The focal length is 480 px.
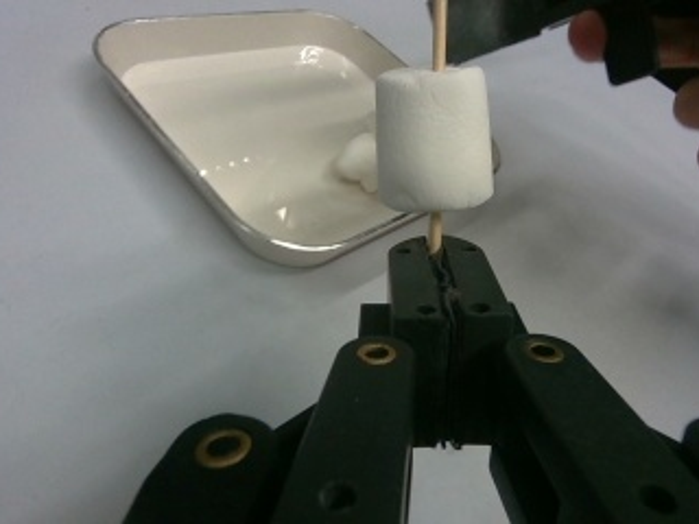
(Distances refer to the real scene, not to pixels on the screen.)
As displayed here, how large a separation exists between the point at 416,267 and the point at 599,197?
231 millimetres

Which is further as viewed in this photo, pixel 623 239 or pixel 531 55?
pixel 531 55

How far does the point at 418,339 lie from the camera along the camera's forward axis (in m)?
0.077

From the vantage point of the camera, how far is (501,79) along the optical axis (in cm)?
34.0

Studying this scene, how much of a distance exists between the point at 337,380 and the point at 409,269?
3.4cm

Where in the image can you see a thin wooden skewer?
(440, 40)

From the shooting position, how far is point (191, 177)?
17.9 cm

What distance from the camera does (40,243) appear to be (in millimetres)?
160

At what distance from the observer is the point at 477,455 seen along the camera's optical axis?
15.2cm

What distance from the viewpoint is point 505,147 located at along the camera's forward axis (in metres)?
0.280

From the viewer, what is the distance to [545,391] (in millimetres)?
60

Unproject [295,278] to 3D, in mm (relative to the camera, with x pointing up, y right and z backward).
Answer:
(-6, -19, -177)

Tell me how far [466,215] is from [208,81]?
14.2cm

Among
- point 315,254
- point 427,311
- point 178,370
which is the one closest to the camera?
point 427,311

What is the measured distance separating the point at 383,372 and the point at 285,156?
16.6 centimetres

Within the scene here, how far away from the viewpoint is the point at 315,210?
0.201m

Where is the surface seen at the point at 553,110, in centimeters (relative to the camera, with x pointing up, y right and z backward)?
(11.0, 14.8, -33.3)

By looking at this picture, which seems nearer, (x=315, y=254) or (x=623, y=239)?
(x=315, y=254)
